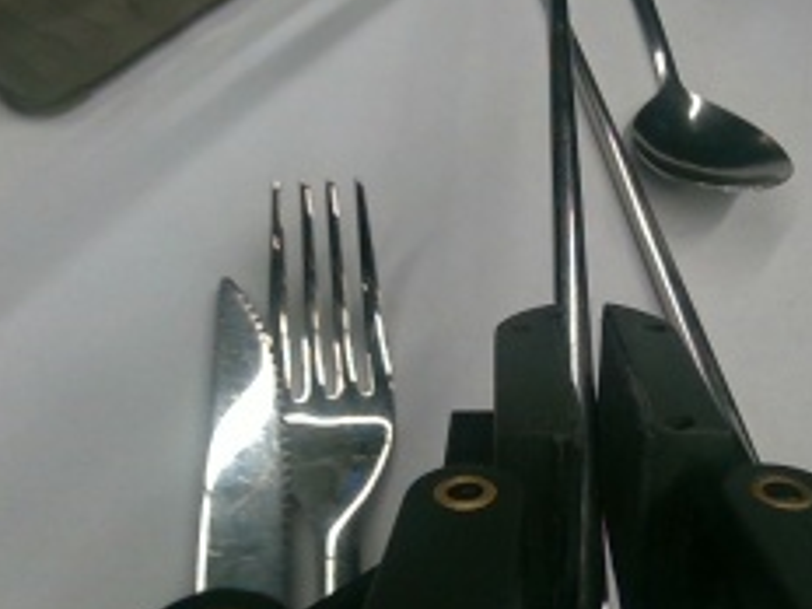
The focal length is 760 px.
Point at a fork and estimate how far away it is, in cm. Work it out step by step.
Location: (334, 386)
Endpoints: (277, 392), (389, 381)
Span in pixels = √((389 − 277)² + (392 − 381)²) = 113 px
Real span ≈ 2.2 cm
Depth = focal length × real span ÷ span in pixels = 760 × 2.2 ÷ 113 = 14.8 cm
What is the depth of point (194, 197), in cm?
17.0
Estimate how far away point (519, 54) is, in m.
0.207
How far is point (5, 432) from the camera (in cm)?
14.1
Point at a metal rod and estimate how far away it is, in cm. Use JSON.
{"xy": [663, 271], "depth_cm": 18.0}
